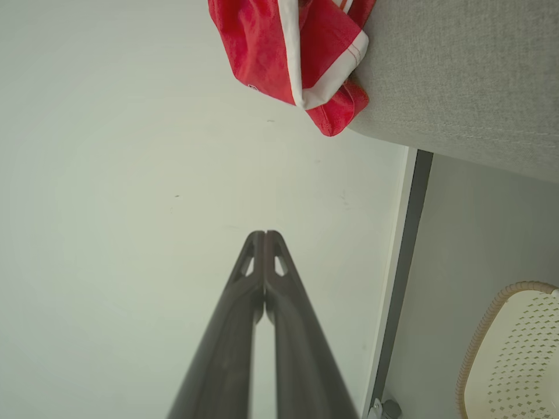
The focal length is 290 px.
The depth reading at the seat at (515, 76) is 13.9 centimeters.
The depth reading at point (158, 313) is 72.1 centimeters.
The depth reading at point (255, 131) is 59.9 centimeters.
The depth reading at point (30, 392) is 77.4 centimeters.
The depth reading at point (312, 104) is 24.9 centimeters.
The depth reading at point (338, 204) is 68.4 centimeters.
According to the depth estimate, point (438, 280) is 67.2 centimeters from the camera.
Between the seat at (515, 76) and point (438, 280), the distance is 64.2 centimeters.
